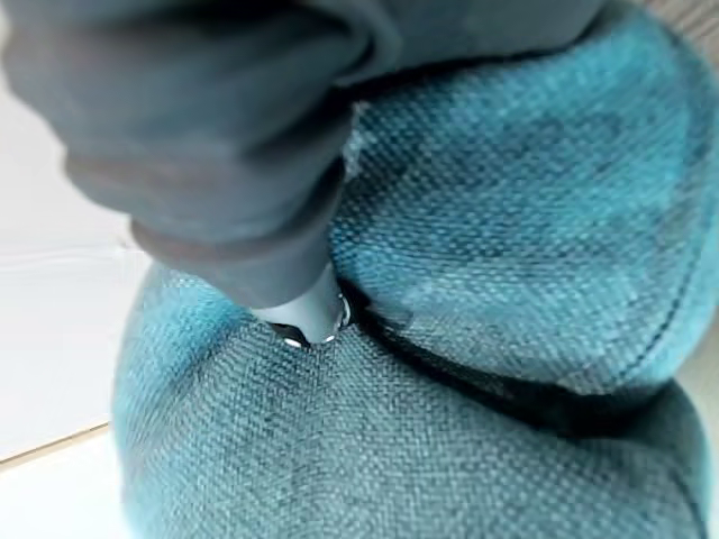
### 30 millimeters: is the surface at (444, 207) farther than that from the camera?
Yes.

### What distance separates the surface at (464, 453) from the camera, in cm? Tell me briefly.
In this image, the depth of the surface at (464, 453) is roughly 8.4 centimeters.

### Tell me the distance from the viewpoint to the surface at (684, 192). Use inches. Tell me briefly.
From where the picture was taken, the surface at (684, 192) is about 2.7 inches away.

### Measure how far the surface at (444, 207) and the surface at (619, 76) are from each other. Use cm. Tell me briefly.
Straight-line distance, the surface at (444, 207) to the surface at (619, 76): 3.9 centimeters.

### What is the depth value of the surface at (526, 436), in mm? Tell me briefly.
Measured from the camera, the surface at (526, 436) is 84 millimeters away.

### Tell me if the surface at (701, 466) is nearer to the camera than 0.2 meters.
Yes.

